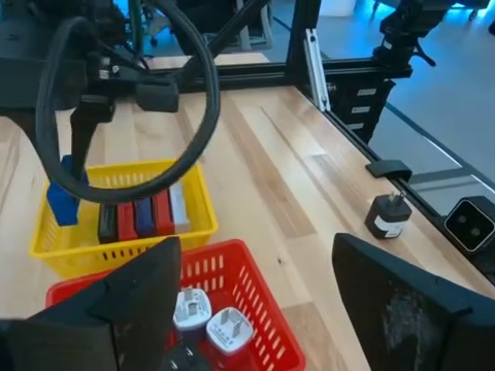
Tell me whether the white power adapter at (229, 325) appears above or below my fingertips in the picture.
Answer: Below.
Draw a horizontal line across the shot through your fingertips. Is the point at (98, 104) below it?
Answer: No.
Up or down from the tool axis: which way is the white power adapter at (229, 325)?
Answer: Down.
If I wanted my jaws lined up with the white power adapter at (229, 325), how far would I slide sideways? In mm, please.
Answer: 11 mm left.
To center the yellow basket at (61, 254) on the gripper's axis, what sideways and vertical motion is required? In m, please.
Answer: 0.144 m left, 0.083 m down.
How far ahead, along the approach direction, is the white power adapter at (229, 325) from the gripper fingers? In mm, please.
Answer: ~101 mm.
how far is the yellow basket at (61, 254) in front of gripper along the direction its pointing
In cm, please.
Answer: ~13.2 cm.
